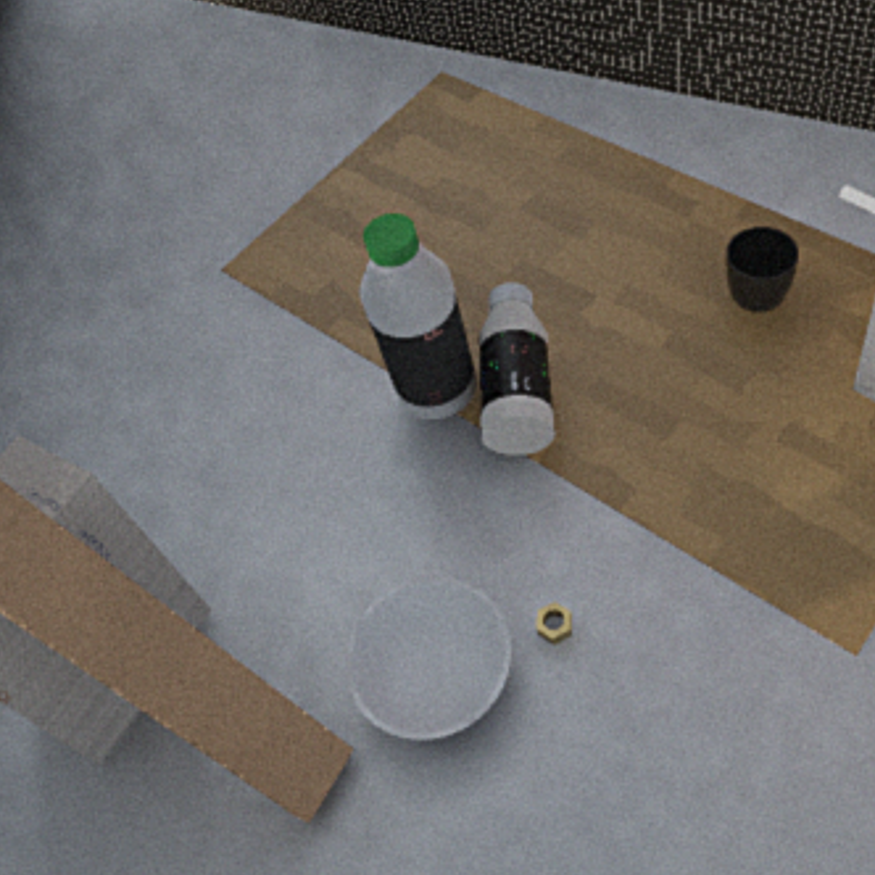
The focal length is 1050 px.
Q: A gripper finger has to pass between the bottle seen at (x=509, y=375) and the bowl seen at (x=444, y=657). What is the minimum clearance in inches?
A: 3.7 inches
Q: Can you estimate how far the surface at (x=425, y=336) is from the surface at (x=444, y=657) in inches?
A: 7.4 inches
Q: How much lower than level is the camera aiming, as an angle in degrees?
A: 56°
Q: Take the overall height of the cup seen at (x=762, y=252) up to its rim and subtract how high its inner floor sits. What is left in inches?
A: 1.5 inches
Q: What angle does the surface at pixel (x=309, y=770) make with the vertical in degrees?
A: 35°
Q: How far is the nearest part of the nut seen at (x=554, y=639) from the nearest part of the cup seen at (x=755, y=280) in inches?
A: 9.6 inches
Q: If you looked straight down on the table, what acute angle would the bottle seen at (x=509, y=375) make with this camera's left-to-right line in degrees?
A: 90°
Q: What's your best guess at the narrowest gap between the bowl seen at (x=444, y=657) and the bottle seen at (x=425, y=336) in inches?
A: 4.9 inches
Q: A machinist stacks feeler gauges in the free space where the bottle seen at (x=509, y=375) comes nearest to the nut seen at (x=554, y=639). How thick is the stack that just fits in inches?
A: 4.1 inches
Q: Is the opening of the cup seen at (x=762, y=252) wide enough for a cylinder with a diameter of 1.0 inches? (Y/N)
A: Y
